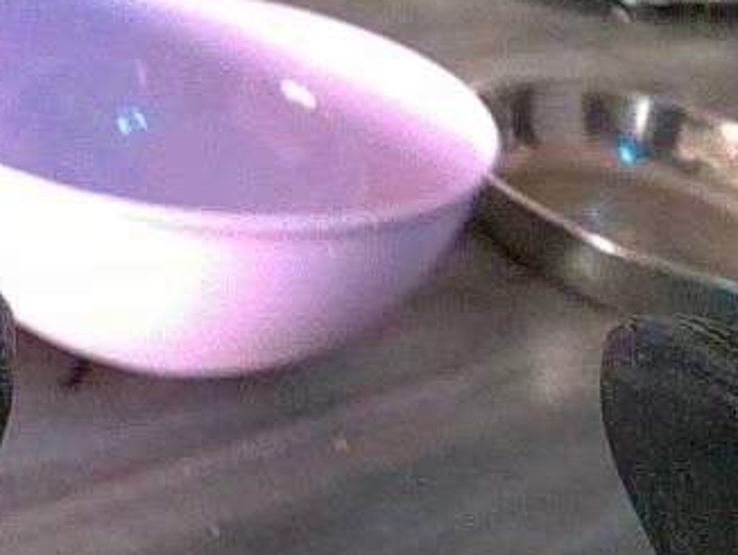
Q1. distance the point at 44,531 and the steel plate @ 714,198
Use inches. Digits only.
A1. 11.0

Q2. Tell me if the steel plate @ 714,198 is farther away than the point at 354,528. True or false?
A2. true

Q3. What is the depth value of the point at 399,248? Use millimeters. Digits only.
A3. 174

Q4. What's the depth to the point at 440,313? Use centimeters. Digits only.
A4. 26.5

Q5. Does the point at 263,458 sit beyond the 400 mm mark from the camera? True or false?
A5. false

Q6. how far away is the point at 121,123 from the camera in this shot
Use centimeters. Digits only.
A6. 25.8

